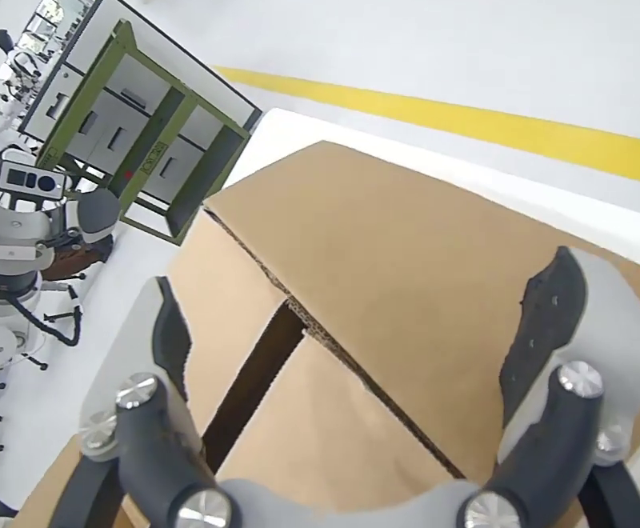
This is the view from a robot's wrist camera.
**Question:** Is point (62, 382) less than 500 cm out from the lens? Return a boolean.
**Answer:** true

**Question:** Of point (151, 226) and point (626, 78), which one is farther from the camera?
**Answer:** point (151, 226)

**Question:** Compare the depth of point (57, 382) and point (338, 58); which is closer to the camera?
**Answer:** point (338, 58)

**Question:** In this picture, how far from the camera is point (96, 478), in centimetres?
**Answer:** ~8 cm

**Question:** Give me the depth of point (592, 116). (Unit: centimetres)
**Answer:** ~92 cm

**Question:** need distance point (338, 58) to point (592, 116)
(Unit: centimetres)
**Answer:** ~130 cm

